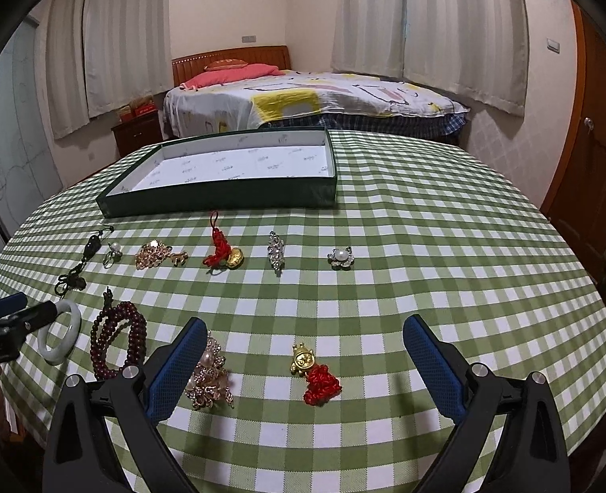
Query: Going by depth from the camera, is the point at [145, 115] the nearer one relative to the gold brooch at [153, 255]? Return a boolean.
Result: False
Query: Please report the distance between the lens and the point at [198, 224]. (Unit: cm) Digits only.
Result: 24.3
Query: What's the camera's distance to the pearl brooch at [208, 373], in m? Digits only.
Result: 0.118
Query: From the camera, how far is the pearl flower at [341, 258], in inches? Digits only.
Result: 7.6
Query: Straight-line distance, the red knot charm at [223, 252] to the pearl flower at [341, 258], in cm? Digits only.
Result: 9.7
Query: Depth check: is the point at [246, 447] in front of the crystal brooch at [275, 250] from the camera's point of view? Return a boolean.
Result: True
